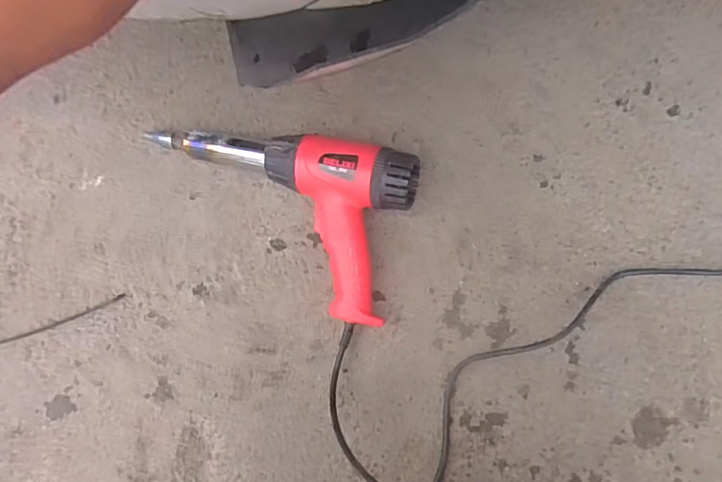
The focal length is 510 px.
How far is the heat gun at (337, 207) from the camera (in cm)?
54.5
